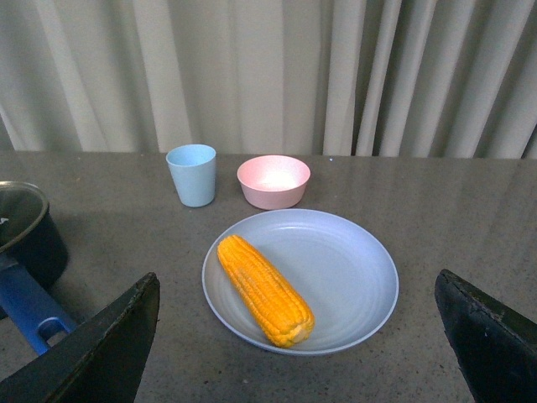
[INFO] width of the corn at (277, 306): 4.8 cm
